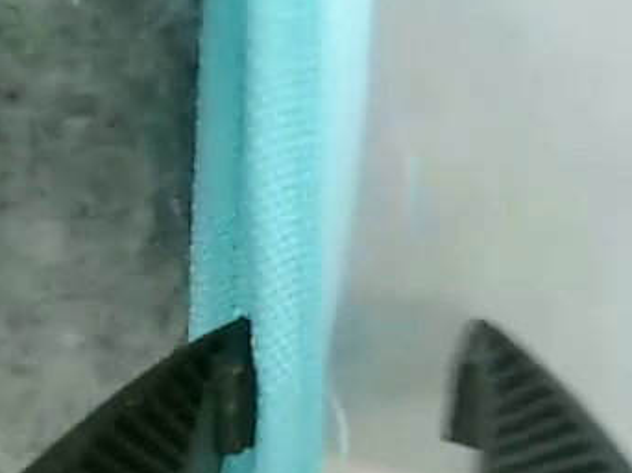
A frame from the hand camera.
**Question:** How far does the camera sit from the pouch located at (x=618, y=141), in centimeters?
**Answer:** 15.5cm.

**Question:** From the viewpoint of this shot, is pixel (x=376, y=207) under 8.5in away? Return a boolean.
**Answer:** True

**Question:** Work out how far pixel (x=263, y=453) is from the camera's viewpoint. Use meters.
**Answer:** Roughly 0.124m from the viewpoint.

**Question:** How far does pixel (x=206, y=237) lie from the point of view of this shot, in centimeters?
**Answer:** Estimated at 12.7cm.

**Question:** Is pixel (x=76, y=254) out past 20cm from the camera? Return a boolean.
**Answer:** False

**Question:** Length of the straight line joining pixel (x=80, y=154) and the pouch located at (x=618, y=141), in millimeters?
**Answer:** ~97mm

